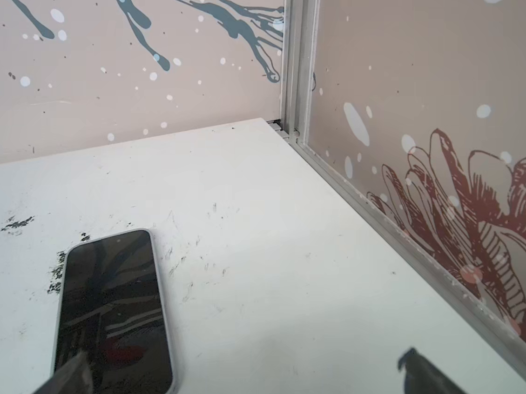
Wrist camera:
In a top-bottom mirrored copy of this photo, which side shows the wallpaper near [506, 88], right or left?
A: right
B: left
A
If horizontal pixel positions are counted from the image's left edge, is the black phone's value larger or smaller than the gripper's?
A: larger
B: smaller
B
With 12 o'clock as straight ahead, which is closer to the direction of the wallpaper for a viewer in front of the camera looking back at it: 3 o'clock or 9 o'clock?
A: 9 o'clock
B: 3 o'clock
A
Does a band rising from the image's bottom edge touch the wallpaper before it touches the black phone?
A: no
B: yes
A
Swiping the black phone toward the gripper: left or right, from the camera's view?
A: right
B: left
A
